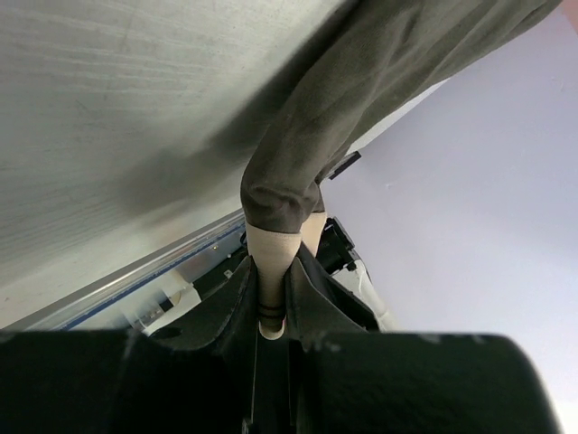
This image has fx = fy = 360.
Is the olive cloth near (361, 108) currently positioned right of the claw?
Yes
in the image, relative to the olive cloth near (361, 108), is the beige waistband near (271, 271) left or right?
left
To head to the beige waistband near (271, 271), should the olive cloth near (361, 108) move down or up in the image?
down
